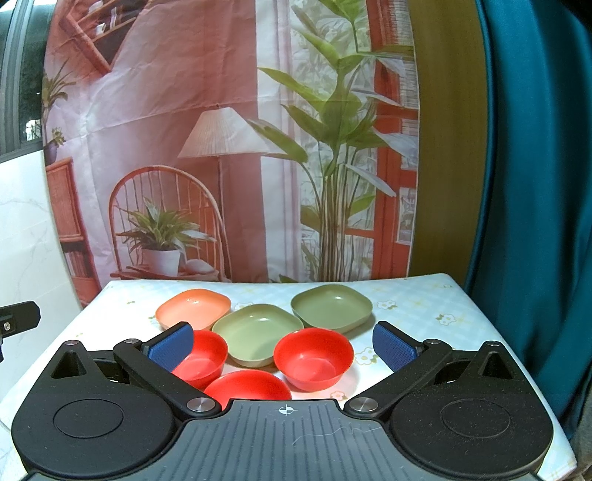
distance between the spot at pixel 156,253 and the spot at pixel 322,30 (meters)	0.779
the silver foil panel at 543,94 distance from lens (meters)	Can't see any silver foil panel.
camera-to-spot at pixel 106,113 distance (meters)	0.621
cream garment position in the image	No cream garment visible.
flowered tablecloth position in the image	425,307
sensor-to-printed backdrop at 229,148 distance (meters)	0.642
